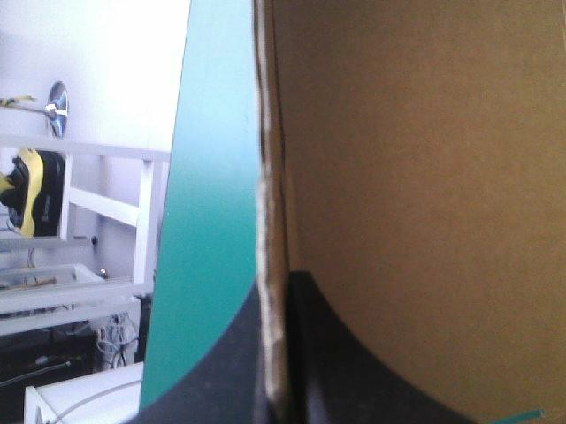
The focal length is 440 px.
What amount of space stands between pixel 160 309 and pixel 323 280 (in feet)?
1.364

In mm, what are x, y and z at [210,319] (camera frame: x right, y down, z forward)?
(-74, 141, 476)

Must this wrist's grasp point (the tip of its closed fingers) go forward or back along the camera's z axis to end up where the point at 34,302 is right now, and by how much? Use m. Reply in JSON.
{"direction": "forward", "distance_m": 1.380}

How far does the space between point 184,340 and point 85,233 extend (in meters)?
2.299

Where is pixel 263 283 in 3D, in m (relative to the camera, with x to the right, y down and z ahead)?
(-0.004, 0.023, 0.105)

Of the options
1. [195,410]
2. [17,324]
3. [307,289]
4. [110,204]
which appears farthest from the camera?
[110,204]

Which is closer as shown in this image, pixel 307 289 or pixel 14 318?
pixel 307 289

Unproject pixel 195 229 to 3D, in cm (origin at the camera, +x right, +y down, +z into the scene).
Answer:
(-9.5, 4.4, 49.6)

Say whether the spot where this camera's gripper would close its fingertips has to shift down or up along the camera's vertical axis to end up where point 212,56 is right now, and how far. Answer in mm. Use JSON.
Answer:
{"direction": "up", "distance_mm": 178}

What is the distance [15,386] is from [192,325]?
175.2 cm

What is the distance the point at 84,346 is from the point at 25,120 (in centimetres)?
181.4

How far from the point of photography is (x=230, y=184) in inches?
18.10

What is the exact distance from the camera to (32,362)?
186.0 cm

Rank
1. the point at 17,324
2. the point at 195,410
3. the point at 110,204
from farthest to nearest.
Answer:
the point at 110,204
the point at 17,324
the point at 195,410

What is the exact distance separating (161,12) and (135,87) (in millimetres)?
396

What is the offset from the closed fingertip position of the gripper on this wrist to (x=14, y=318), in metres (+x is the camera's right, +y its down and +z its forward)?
(-0.943, 0.426, 1.450)

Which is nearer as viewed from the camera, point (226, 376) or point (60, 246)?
point (226, 376)

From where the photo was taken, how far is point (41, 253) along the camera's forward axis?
7.864 ft

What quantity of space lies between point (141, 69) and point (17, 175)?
3.140 feet

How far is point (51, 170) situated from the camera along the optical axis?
7.873ft

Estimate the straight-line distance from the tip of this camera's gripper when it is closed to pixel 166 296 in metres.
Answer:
0.445

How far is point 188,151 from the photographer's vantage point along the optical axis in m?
0.511

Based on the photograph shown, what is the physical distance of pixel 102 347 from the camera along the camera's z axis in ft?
6.559

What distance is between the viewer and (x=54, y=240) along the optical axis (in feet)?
7.766

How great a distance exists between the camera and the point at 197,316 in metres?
0.491

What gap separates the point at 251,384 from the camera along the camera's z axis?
6.8 centimetres

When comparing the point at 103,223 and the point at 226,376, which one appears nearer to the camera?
the point at 226,376
